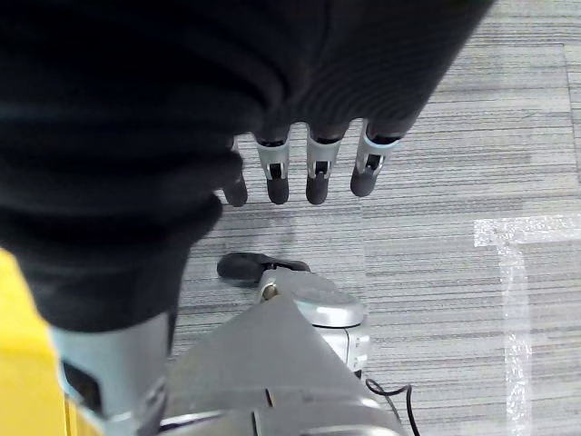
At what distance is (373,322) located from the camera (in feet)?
1.853

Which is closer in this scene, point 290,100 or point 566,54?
point 290,100

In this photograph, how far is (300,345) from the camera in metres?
0.168

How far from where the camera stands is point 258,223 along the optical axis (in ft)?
1.860

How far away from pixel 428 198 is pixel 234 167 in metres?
0.584

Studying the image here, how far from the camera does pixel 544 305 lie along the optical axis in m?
0.553

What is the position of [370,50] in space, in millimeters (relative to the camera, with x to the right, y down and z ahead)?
(22, -41, 66)

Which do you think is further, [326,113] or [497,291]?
[497,291]

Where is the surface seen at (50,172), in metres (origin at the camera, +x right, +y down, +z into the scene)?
(-0.035, -0.009, 0.045)

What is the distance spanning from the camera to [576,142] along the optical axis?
559 millimetres

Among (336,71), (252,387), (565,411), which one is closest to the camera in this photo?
(336,71)

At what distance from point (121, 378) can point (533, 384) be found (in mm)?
763

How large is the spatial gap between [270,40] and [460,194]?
24.58 inches

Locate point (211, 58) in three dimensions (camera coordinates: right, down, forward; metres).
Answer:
(-0.011, -0.030, 0.050)

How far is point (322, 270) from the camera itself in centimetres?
56.4

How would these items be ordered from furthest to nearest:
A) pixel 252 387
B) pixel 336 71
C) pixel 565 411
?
pixel 565 411
pixel 252 387
pixel 336 71

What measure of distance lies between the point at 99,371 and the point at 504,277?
0.691m

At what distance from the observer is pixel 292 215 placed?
1.858 feet

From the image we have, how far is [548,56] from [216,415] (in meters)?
0.837

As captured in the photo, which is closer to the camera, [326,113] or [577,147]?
[326,113]

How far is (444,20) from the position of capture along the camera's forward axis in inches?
2.43

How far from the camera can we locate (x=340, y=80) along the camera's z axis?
0.245ft

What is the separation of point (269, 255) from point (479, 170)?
0.444 metres
